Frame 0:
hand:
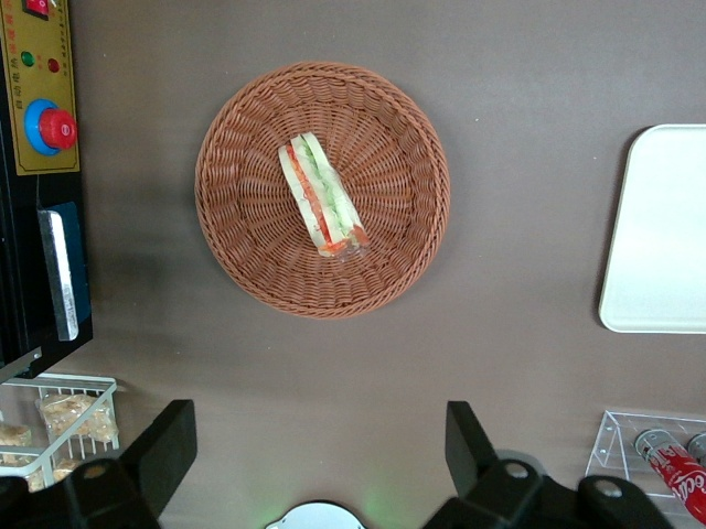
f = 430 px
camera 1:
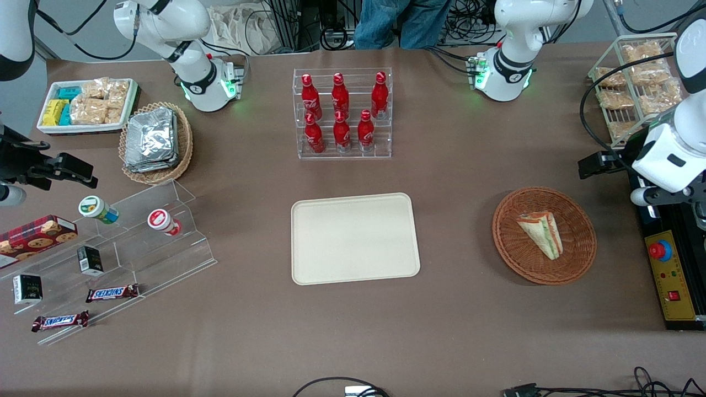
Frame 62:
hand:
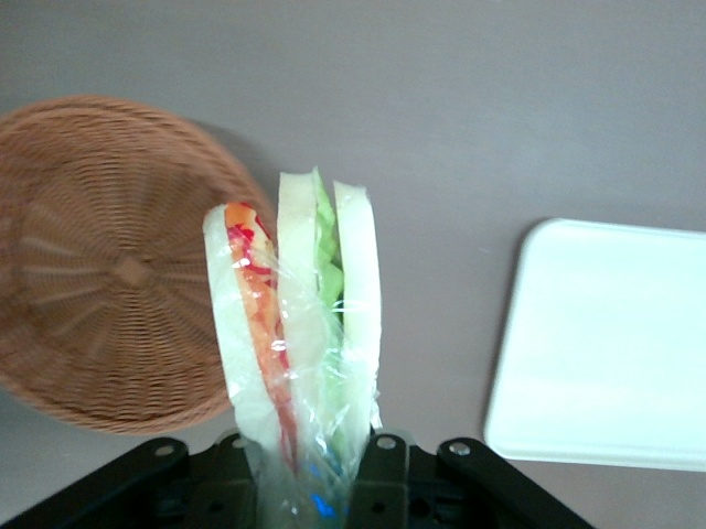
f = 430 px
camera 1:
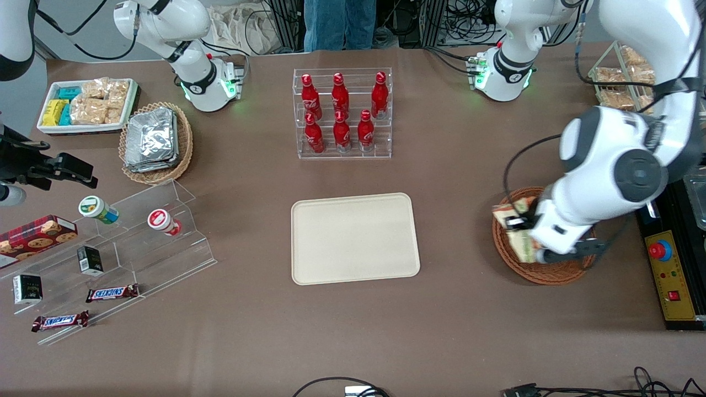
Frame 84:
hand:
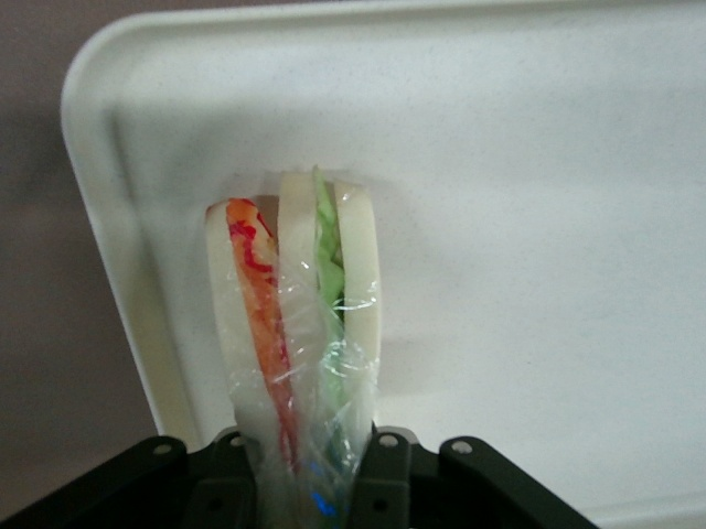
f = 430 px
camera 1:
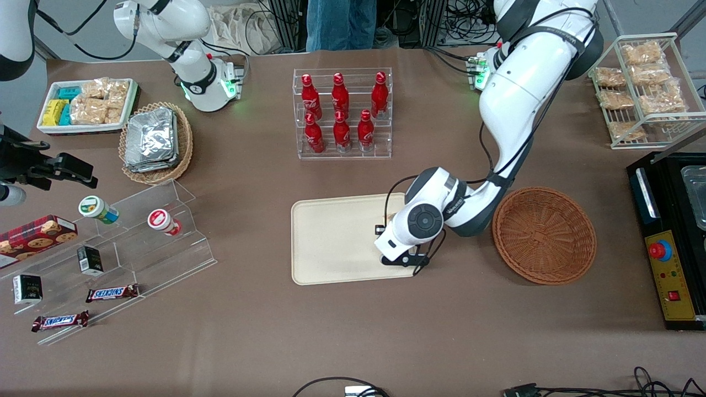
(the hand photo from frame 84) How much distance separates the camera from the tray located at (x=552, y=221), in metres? The tray located at (x=552, y=221) lies at roughly 0.169 meters from the camera.
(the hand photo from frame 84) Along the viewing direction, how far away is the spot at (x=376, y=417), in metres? The spot at (x=376, y=417) has a depth from the camera of 0.198 meters.
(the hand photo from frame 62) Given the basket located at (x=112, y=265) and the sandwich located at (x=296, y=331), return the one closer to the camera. Of the two, the basket located at (x=112, y=265) and the sandwich located at (x=296, y=331), the one nearest the camera is the sandwich.
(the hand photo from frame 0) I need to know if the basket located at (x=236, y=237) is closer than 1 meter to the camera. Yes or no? yes
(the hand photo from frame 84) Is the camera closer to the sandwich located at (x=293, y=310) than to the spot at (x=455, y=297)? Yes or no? yes
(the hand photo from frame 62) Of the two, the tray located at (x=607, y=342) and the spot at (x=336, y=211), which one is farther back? Of the tray located at (x=607, y=342) and the spot at (x=336, y=211), the one sitting further away is the tray located at (x=607, y=342).
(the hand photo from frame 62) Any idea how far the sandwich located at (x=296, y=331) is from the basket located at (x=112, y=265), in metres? The sandwich located at (x=296, y=331) and the basket located at (x=112, y=265) are 0.345 meters apart.
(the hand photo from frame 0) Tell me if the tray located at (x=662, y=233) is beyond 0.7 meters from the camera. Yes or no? no
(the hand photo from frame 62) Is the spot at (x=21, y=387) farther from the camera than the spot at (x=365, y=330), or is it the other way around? Given the spot at (x=21, y=387) and the spot at (x=365, y=330), the farther one from the lens is the spot at (x=21, y=387).
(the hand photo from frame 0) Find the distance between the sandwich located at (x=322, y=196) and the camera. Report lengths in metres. The distance between the lens and the sandwich located at (x=322, y=196) is 0.447 meters.
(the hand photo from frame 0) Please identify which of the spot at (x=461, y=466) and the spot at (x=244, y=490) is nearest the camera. From the camera's viewpoint, the closer of the spot at (x=461, y=466) and the spot at (x=244, y=490) is the spot at (x=461, y=466).
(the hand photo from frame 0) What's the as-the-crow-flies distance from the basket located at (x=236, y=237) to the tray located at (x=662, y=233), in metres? Between the basket located at (x=236, y=237) and the tray located at (x=662, y=233), the distance is 0.534 meters.
